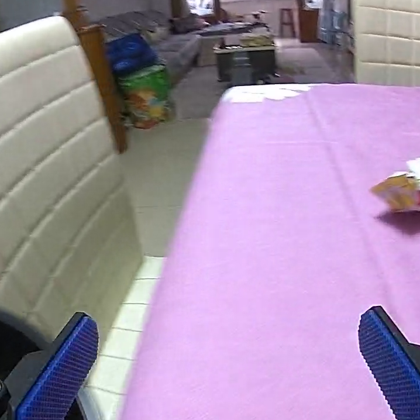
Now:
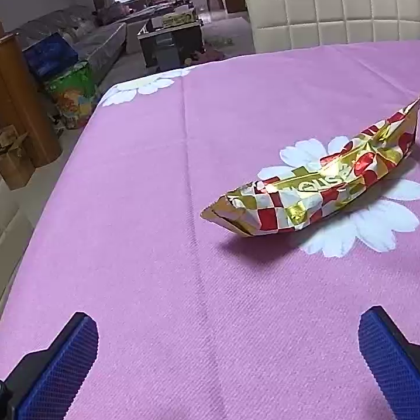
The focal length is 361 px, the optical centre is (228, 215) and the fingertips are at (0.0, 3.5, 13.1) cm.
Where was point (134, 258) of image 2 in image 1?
[308, 218]
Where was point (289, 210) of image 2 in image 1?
out of view
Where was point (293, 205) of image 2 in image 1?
out of view
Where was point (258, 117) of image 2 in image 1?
[382, 134]
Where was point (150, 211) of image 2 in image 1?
[312, 187]
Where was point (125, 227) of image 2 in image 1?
[293, 196]
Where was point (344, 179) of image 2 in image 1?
out of view
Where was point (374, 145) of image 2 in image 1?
out of view
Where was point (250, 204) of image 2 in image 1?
[415, 186]
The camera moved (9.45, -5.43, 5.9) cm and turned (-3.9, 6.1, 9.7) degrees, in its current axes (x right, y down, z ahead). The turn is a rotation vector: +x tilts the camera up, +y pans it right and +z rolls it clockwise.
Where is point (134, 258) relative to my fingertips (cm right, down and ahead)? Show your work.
Same point in image 1: (308, 218)
Lens distortion: small
Without the rotation = (308, 218) rotated by (3.9, -6.1, -9.7) degrees = (266, 184)
Disparity in x = 266 − 134 = 132 px
Pixels from centre = 266 − 228 = 38 px
Depth = (focal length × move right − pixels from centre × move ahead) ÷ disparity = (361 × 9.45 − 38 × 5.9) ÷ 132 = (3411.45 − 224.2) ÷ 132 = 3187.25 ÷ 132 = 24.1 cm
Right of the camera ≈ -6.5 cm
Down from the camera ≈ 3.0 cm
Offset = (right, down, depth) − fingertips = (-6.5, 3.0, 24.1) − (0.0, 3.5, 13.1) = (-6.5, -0.5, 11.0) cm
Between the fingers? no
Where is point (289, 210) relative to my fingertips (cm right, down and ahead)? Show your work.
Same point in image 1: out of view, so can't triangulate
Depth by eye ≈ 21.0 cm
Right of the camera = (x − centre x) × depth ÷ focal length = (289 − 228) × 21.0 ÷ 361 = 3.5 cm
Down from the camera = (y − centre y) × depth ÷ focal length = (210 − 215) × 21.0 ÷ 361 = -0.3 cm
Offset = (right, down, depth) − fingertips = (3.5, -0.3, 21.0) − (0.0, 3.5, 13.1) = (3.5, -3.8, 7.9) cm
Between the fingers? no
